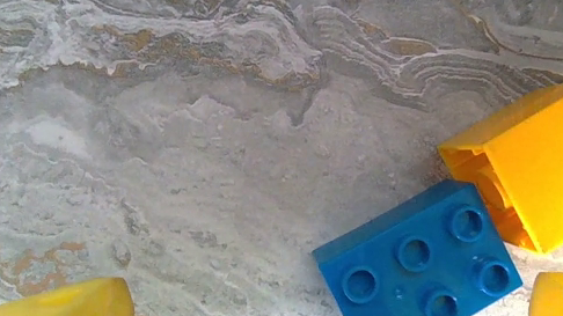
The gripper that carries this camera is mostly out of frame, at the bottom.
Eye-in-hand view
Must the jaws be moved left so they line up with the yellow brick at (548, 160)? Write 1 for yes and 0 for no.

0

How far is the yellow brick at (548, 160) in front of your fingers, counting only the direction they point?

I'd say 30 millimeters.

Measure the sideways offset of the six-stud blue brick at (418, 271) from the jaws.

That's 24 millimeters to the right.

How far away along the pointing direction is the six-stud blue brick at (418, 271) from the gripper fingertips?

Approximately 23 millimeters.

